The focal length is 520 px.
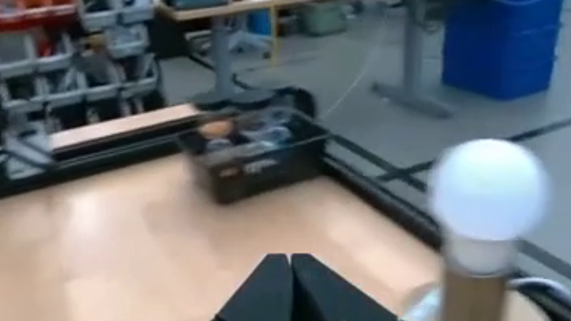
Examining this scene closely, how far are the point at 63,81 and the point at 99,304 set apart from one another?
6.317 ft

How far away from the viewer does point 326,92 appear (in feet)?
11.442

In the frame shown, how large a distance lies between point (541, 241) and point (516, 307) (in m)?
1.745

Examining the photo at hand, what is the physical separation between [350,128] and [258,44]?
175.2 centimetres

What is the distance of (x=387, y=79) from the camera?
11.861 feet

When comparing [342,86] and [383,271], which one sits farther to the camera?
[342,86]

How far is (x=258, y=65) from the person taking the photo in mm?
4154

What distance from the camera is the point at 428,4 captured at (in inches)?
121.28

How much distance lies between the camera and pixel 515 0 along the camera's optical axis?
307.7cm

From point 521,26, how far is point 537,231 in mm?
1463

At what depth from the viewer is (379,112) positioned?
3.180 m

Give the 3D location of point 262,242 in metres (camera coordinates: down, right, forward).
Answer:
(0.077, -0.023, 0.487)

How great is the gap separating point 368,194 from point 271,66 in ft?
11.916

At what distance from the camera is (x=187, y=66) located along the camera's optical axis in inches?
157.03

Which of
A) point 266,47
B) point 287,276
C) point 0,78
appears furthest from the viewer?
point 266,47

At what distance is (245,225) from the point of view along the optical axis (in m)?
0.517

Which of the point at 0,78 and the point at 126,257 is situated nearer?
the point at 126,257

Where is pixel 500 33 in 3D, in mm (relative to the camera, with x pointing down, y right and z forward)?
(-704, 1183, 3040)

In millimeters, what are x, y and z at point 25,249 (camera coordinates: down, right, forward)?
(89, -261, 494)

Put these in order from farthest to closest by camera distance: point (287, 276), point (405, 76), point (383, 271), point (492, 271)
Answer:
point (405, 76)
point (383, 271)
point (492, 271)
point (287, 276)

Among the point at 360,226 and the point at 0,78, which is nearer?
the point at 360,226

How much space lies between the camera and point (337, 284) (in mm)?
88

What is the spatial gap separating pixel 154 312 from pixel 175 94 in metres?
3.083
